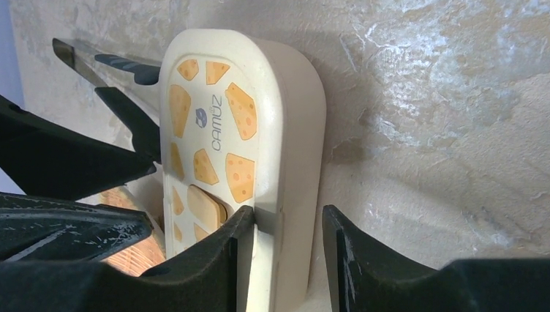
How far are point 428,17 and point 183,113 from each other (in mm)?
132

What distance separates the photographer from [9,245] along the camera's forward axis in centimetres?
14.1

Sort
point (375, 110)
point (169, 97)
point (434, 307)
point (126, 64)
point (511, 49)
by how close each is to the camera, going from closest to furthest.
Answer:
point (434, 307), point (511, 49), point (375, 110), point (169, 97), point (126, 64)

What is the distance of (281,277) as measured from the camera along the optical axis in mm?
165

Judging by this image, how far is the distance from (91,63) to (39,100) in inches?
7.22

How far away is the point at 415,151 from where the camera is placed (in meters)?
0.15

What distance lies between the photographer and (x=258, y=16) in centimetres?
19.8

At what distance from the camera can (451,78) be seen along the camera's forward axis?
5.44 inches

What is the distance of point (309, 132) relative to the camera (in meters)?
0.15

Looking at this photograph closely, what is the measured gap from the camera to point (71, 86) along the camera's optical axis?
0.39 metres

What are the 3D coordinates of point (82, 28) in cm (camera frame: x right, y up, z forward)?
(-20.0, 13.2, 34.1)

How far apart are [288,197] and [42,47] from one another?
427mm

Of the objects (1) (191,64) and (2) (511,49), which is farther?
(1) (191,64)

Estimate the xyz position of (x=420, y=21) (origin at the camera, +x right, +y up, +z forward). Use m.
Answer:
(0.066, 0.061, 0.142)

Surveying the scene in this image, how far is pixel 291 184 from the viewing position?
152 mm

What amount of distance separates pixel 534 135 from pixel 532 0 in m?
0.05

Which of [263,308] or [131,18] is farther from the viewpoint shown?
[131,18]

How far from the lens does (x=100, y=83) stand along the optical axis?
0.34 meters

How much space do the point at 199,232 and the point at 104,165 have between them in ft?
0.25

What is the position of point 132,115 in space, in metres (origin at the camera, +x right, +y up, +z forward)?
(-0.116, 0.033, 0.266)

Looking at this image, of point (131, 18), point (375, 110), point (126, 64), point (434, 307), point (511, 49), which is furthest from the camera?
point (131, 18)

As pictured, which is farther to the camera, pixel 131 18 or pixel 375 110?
pixel 131 18

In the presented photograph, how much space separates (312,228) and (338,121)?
6.3 centimetres
